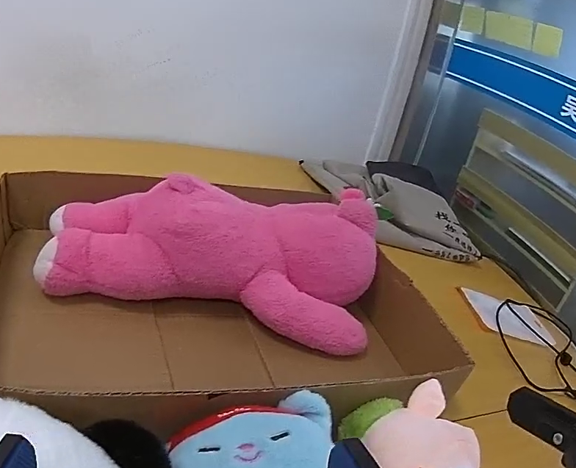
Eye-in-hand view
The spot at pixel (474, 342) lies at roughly 592 mm from the camera.
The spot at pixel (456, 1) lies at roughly 1008 mm from the camera.
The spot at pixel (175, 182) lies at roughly 428 mm from the camera.
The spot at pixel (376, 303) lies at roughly 525 mm from the camera.
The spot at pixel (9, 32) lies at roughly 708 mm from the camera.
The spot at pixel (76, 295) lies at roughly 403 mm from the camera.
